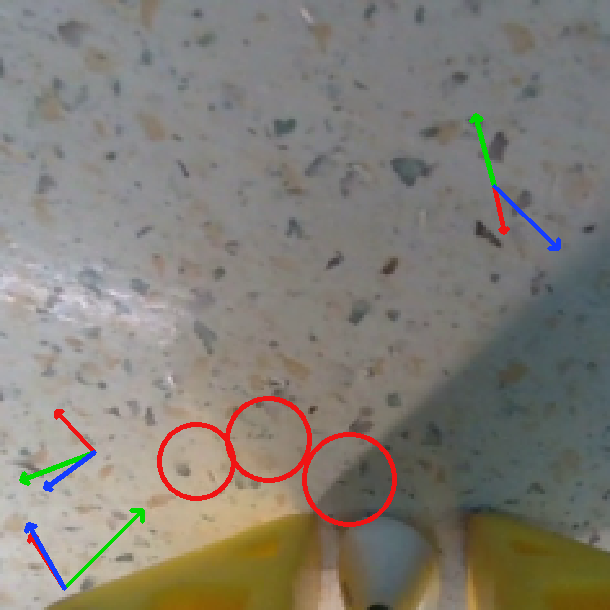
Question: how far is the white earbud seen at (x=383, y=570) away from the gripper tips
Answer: 0.9 cm

